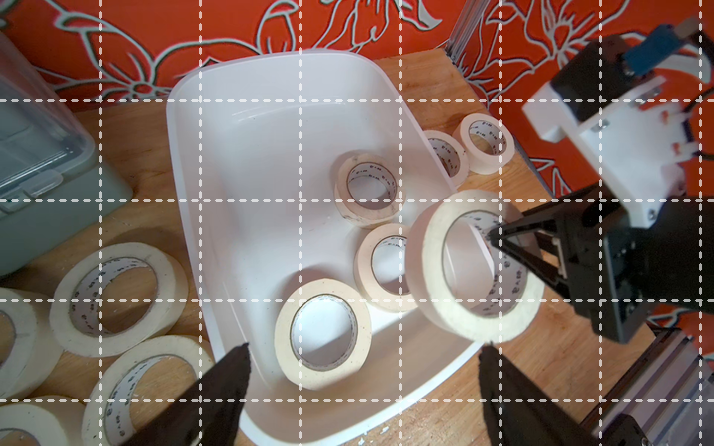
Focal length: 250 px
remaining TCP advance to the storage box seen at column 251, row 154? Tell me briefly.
Something like 35 cm.
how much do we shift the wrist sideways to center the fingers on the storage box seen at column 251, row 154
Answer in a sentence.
It comes to 18 cm to the left.
